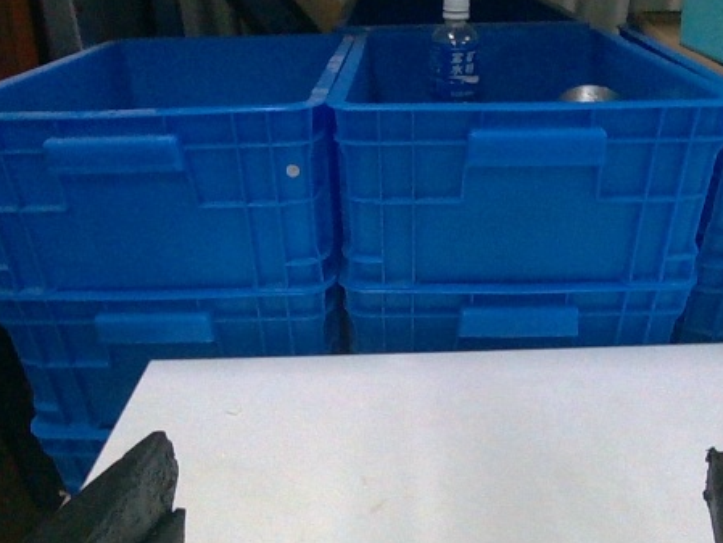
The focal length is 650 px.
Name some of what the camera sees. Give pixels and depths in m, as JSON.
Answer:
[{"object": "worktop", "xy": [443, 458], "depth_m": 0.455}]

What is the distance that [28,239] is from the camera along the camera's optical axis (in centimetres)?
55.5

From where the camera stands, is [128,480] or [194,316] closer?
[128,480]

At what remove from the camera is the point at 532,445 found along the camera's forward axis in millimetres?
462

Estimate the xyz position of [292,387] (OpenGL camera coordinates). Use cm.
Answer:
(-5.7, -9.5, -53.5)

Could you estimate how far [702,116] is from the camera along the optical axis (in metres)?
0.488

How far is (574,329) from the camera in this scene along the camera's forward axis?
56.1cm

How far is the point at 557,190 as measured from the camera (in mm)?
520

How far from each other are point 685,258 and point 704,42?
0.744 feet

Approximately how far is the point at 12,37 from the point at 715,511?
3.164ft

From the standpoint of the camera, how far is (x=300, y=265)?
0.554 meters

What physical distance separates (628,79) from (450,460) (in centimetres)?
48.6

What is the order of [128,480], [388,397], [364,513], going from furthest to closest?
[388,397] → [364,513] → [128,480]

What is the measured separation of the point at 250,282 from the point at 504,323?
0.222 metres

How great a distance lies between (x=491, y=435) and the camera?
0.473m

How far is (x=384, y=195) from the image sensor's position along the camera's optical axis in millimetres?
531

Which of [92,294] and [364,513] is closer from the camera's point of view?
[364,513]

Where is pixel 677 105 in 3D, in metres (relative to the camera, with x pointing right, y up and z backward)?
(0.235, 0.124, -0.483)
